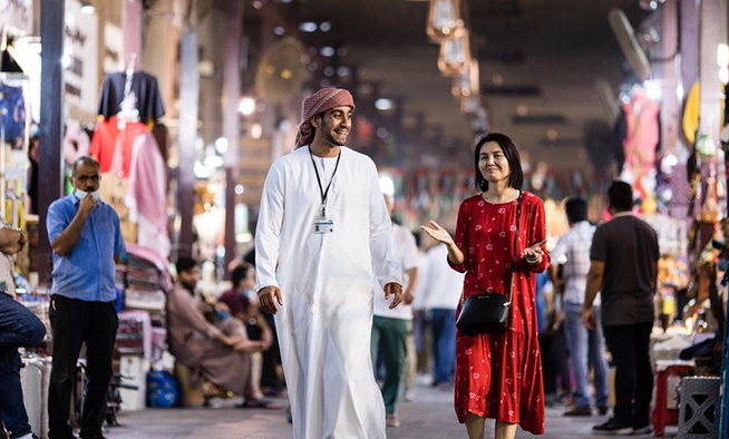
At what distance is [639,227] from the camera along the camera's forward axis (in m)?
10.6

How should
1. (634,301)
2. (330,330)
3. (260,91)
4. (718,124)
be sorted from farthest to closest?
1. (260,91)
2. (718,124)
3. (634,301)
4. (330,330)

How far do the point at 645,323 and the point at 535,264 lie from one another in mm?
3846

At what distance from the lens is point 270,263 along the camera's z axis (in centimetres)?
676

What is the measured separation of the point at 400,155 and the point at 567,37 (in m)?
14.9

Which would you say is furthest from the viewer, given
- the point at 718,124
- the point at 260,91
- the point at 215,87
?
the point at 215,87

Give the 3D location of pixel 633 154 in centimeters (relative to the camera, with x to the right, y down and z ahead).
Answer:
(346, -84, 1922)

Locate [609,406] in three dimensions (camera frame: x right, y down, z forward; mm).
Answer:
(2181, 1665, 13336)

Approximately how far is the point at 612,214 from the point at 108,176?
14.8 feet

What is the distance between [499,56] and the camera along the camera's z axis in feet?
111

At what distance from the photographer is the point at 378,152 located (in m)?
40.9

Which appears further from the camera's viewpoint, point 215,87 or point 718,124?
point 215,87

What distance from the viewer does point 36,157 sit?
12.1m

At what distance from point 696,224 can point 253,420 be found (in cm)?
433

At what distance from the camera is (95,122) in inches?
607

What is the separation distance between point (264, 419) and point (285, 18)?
16.6 m

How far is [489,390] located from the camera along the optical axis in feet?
22.6

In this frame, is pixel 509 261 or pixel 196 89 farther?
pixel 196 89

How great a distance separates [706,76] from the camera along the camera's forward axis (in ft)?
46.9

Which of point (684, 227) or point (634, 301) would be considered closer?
point (634, 301)

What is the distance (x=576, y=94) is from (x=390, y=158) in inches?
239

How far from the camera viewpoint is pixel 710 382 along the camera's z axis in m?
8.58

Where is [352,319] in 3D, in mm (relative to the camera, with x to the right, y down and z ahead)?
(-53, 454, 6777)
